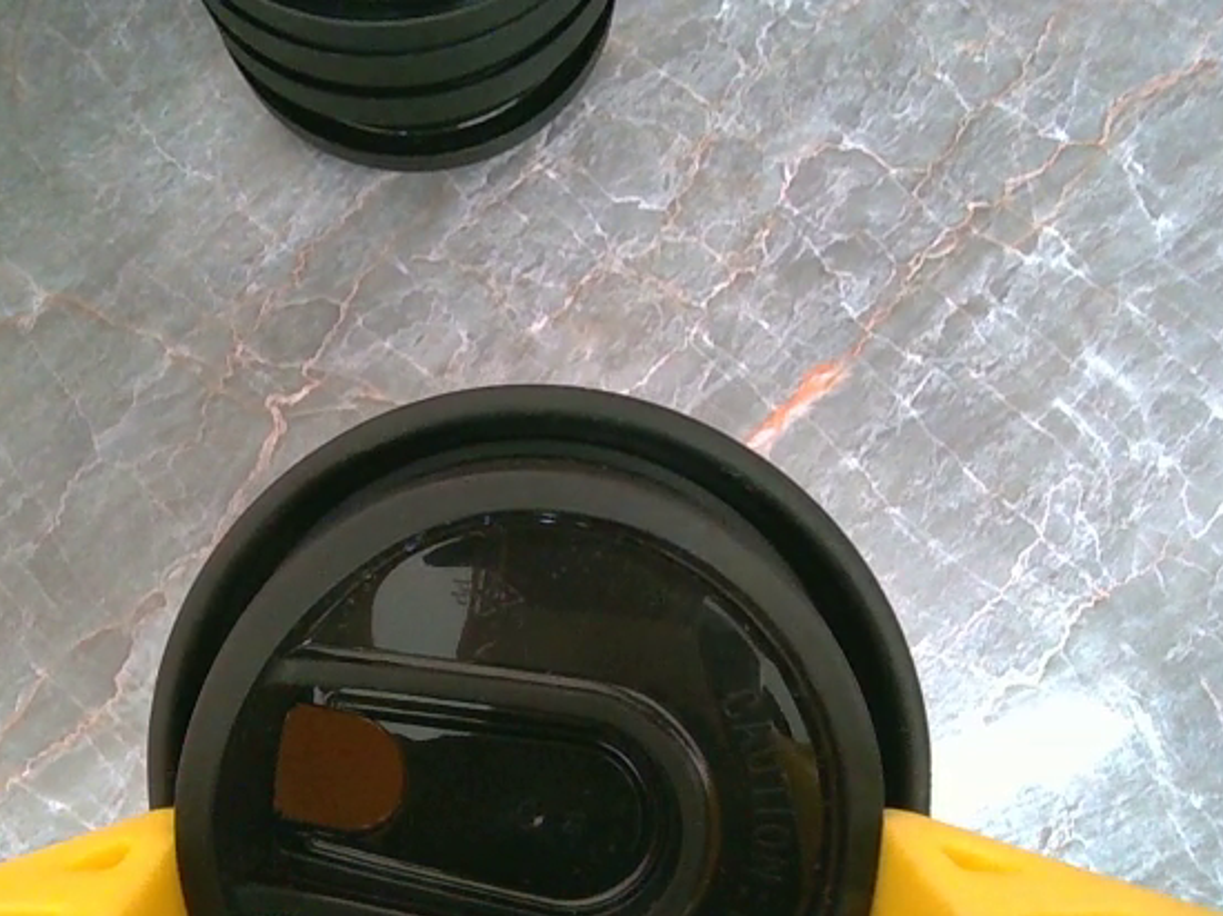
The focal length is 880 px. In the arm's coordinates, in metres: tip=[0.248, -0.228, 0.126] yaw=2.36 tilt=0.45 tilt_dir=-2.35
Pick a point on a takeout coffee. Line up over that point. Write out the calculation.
Takeout coffee: at (543, 754)
Going straight down, the gripper lands at: (531, 859)
Offset right in the image ≈ 0.001 m
Offset up in the image ≈ 0.013 m
Image right, in the arm's axes = (cos(yaw), sin(yaw)) = (cos(2.36), sin(2.36)) = (-0.710, 0.704)
Image up, in the arm's axes = (-sin(yaw), cos(yaw)) = (-0.704, -0.710)
Move = offset right × image right + offset up × image up = 0.001 × (-0.710, 0.704) + 0.013 × (-0.704, -0.710) = (-0.010, -0.009) m
Goal = tip + move = (0.248, -0.228) + (-0.010, -0.009) = (0.238, -0.237) m
Distance to move = √((-0.010)² + (-0.009)²) = 0.013 m
Lined up already (within 0.02 m)? 0.013 < 0.02, so yes
